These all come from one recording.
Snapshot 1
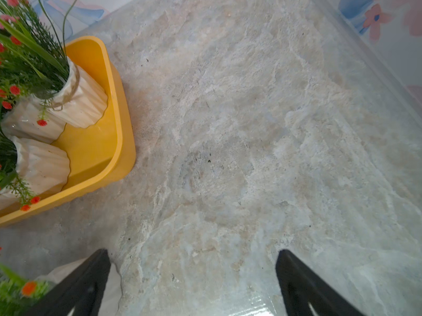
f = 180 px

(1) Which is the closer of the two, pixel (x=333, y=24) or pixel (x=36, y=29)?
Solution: pixel (x=36, y=29)
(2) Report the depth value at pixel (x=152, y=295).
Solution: 10.4 inches
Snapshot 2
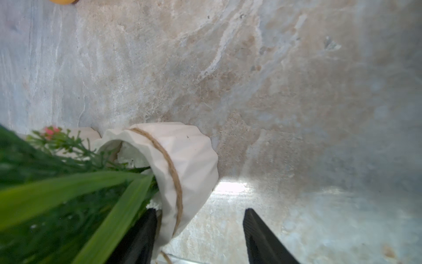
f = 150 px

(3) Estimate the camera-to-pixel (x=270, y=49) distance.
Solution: 5.7 inches
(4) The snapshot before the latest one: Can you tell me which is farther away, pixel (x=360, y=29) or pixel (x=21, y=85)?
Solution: pixel (x=360, y=29)
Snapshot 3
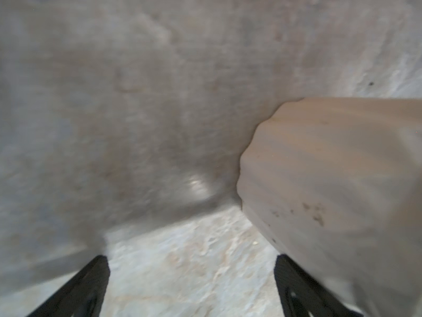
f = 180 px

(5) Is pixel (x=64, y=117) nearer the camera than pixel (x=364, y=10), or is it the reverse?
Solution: pixel (x=64, y=117)
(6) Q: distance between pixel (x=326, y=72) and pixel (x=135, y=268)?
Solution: 6.6 inches
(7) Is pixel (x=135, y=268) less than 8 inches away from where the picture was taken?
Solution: yep
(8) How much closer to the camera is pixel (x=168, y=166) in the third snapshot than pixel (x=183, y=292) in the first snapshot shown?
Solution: 6.5 inches
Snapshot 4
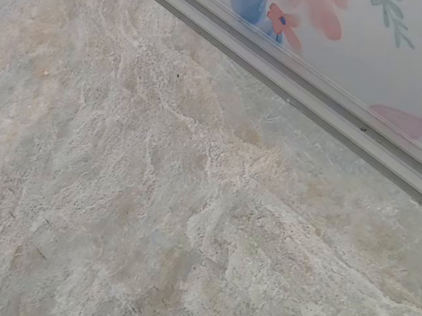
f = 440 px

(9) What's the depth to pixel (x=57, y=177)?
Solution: 16.7 inches
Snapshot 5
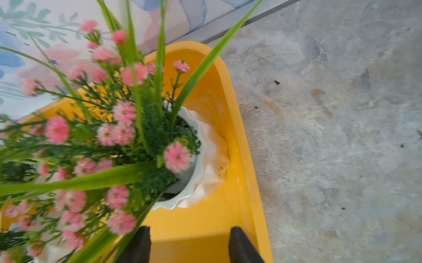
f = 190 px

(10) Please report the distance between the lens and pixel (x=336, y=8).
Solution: 8.0 inches
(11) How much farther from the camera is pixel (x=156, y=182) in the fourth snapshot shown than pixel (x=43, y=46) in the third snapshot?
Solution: 13.7 inches
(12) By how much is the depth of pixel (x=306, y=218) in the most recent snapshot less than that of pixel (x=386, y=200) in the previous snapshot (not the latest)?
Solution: 7.4 inches
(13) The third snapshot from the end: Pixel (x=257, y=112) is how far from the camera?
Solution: 4.3 inches
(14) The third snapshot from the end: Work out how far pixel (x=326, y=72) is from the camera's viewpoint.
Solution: 4.9 inches
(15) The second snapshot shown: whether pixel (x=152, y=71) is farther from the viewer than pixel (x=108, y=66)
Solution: nope
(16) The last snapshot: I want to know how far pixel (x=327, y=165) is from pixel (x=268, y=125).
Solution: 2.4 inches
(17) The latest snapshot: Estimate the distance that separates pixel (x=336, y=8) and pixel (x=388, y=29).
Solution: 1.9 inches
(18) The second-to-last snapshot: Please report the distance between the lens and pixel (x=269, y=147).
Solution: 16.2 inches
